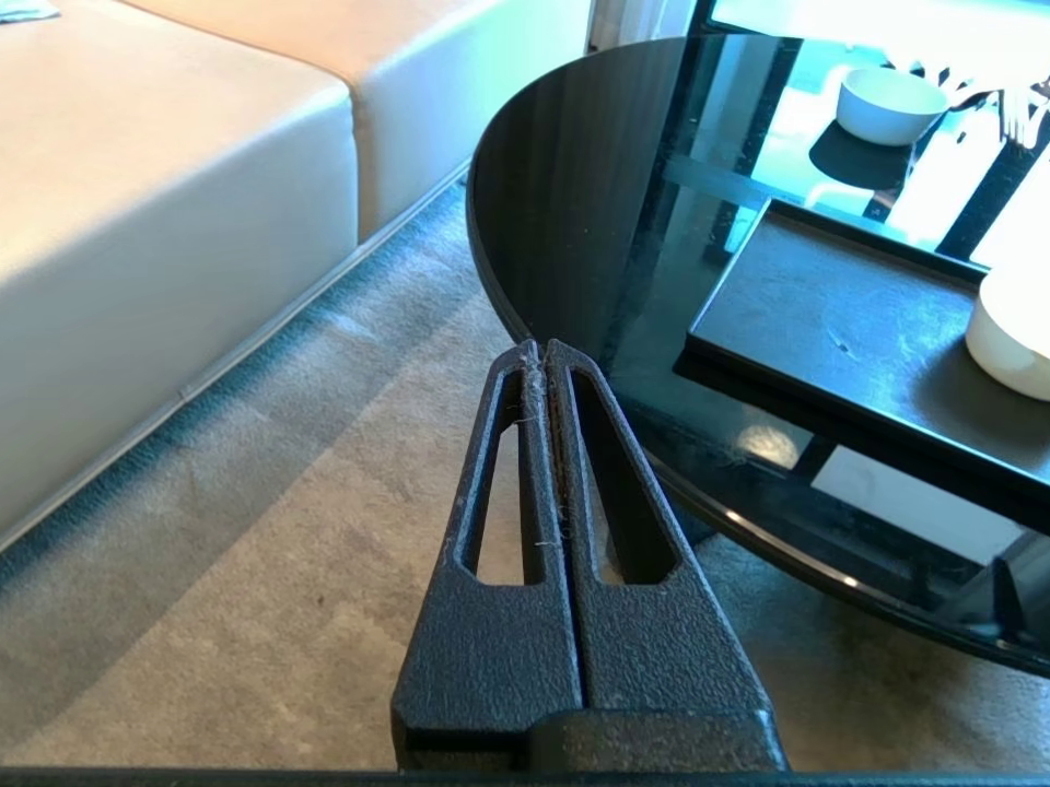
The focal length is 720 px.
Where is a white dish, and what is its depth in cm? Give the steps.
Pixel: (890, 105)
Edge pixels: (839, 96), (936, 118)
Size in the image = sqrt((936 - 839)**2 + (118 - 96)**2) = 99 px
Physical size ~ 10.6 cm
Distance = focal length * physical size / size in the image = 720 * 10.6 / 99 = 77.1 cm
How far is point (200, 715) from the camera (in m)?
0.775
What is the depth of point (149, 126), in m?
0.777
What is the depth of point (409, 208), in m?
1.232
